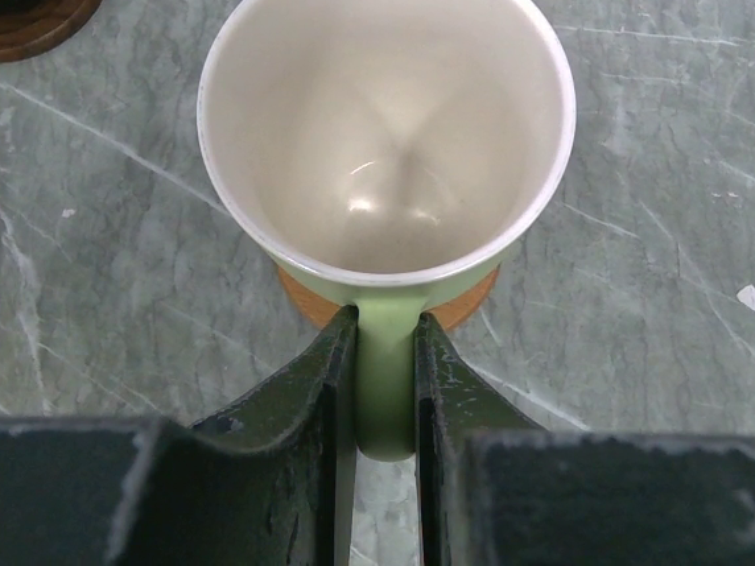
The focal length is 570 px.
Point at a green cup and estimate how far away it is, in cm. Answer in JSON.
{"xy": [386, 90], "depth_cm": 16.6}
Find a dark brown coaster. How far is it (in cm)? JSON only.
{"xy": [9, 37], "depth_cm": 24.0}
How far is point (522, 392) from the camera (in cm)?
21.2
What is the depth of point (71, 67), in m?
0.245
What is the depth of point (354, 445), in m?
0.116
